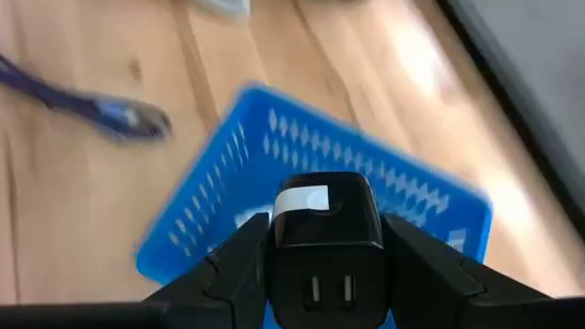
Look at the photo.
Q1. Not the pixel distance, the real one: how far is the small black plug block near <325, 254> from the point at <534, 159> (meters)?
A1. Looks like 0.269 m.

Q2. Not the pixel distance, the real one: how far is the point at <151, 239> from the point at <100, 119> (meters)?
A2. Looks like 0.111 m.

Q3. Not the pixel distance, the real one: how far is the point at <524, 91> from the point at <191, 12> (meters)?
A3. Looks like 0.281 m.

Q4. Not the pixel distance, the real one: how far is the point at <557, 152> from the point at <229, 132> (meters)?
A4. Looks like 0.252 m.

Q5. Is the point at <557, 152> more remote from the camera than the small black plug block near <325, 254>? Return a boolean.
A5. true

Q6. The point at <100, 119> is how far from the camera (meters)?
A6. Roughly 0.224 m.

